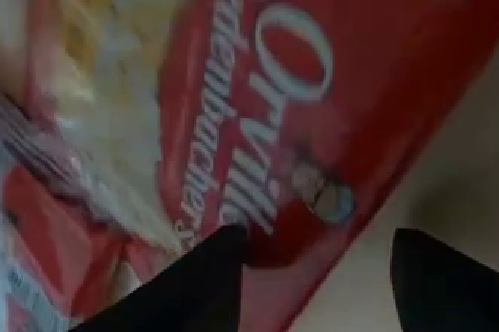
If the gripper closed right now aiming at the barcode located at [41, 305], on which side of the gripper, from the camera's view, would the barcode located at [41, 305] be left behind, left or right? left
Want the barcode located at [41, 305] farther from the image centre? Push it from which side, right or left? right
